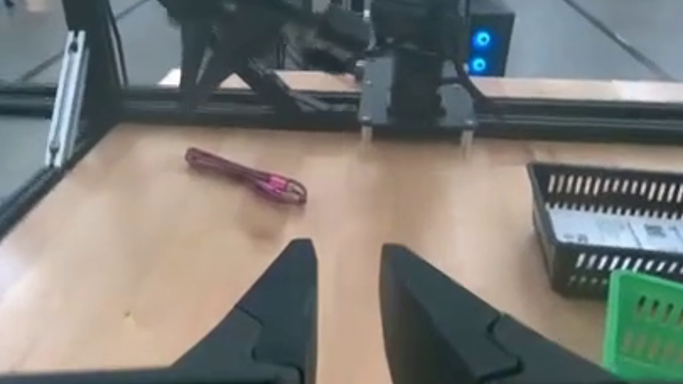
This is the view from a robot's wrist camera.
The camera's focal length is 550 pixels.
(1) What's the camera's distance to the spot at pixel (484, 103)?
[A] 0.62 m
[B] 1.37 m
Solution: A
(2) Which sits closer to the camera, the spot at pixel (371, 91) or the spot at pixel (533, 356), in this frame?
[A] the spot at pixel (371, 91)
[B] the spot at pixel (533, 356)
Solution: B
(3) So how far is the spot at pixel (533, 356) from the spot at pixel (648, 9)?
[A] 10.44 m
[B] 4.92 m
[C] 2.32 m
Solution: B
